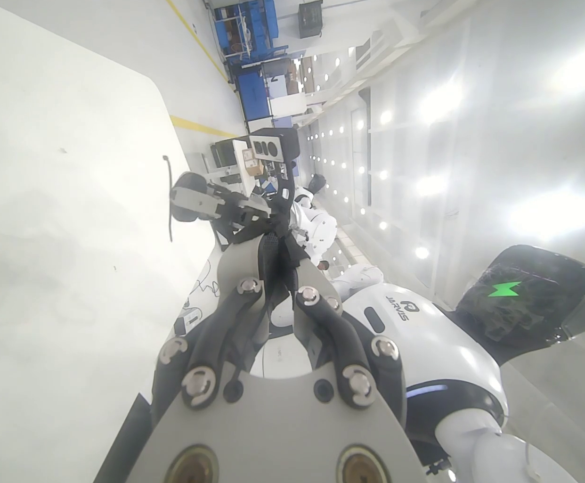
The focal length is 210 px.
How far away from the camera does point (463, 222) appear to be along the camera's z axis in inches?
161.60

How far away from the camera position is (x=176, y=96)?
7.436 ft

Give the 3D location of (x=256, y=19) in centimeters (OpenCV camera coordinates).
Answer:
(-75.8, -461.1, 433.1)

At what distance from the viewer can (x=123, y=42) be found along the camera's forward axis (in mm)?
1548

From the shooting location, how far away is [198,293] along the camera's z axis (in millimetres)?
2026

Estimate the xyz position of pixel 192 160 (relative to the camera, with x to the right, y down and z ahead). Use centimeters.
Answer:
(-115.3, -92.4, 236.1)

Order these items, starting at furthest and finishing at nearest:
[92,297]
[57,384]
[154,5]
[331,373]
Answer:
[154,5] → [92,297] → [57,384] → [331,373]

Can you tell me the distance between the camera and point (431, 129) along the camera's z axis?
4324 mm

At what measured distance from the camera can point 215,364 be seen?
6.4 centimetres

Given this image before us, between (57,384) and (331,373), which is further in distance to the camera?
(57,384)

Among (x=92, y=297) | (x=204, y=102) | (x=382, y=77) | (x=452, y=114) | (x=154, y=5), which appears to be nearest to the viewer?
(x=92, y=297)

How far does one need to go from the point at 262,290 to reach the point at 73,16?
208.4 cm

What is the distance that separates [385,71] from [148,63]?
528.7cm

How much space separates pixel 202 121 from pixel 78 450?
136.42 inches

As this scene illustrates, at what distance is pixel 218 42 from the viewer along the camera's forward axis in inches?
181.72

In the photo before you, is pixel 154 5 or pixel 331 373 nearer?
pixel 331 373

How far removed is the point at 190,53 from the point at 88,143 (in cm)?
378.7

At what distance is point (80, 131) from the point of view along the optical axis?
1.197 feet

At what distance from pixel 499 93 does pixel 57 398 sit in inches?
202.63

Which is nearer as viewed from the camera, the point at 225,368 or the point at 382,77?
the point at 225,368

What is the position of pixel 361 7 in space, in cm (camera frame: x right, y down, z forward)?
(136.1, -464.3, 423.1)

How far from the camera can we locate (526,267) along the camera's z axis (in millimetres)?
444

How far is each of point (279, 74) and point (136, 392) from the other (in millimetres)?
6891
